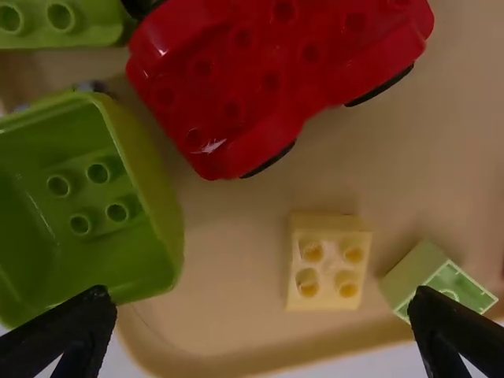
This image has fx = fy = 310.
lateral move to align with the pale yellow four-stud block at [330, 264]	29 mm to the right.
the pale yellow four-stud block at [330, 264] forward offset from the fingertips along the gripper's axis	31 mm.
